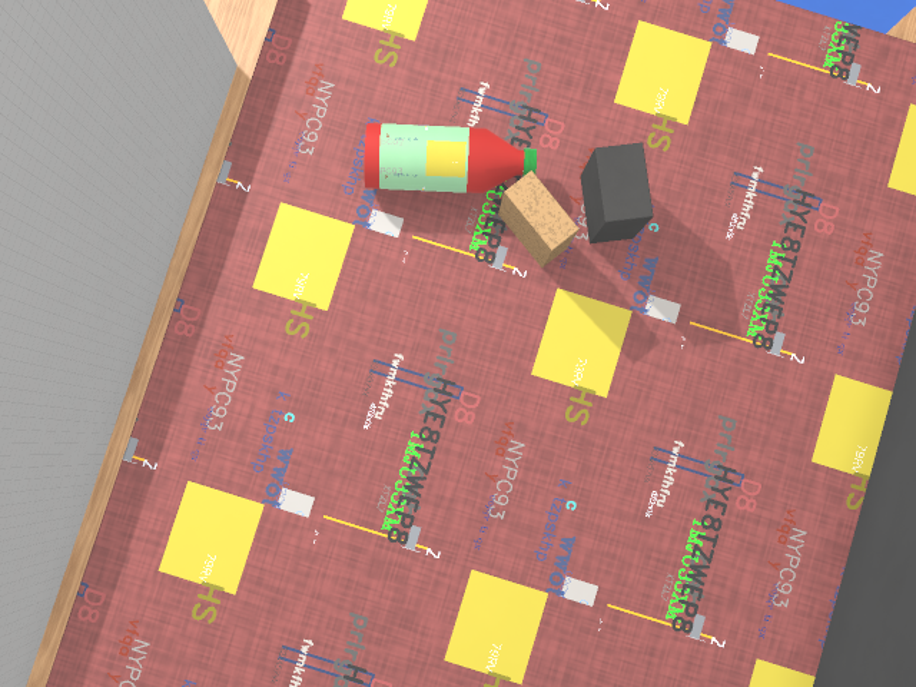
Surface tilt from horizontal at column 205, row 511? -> 0°
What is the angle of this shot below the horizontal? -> 84°
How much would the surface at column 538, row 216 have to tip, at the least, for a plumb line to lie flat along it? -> 89°
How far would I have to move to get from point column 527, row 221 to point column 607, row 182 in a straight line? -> 9 cm
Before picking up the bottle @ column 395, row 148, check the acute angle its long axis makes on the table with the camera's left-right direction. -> 2°
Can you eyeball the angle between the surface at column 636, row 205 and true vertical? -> 90°
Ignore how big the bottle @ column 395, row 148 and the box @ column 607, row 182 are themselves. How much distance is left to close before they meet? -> 5 cm
